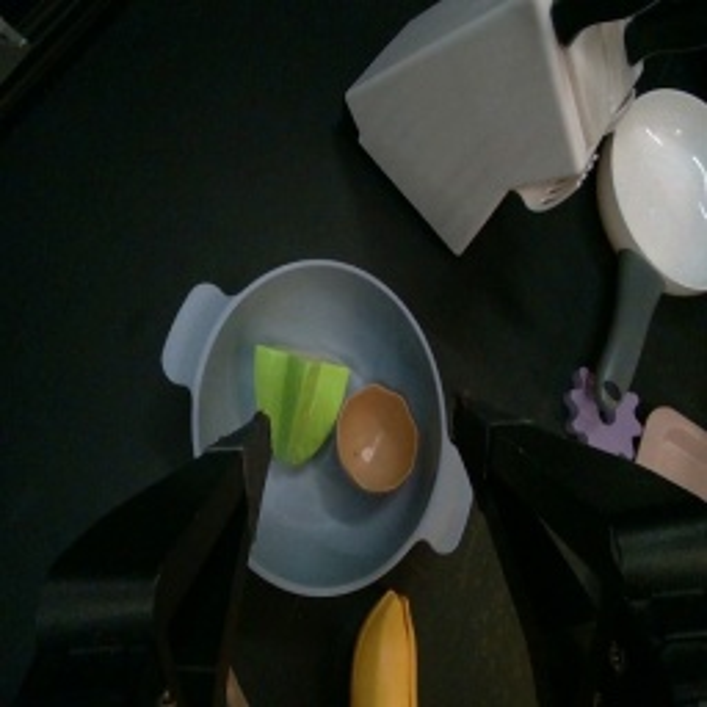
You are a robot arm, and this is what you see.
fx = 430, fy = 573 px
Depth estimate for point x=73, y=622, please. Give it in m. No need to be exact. approx. 0.07 m
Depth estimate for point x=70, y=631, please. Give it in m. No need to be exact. approx. 0.07 m
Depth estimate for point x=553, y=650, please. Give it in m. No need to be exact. approx. 0.10 m
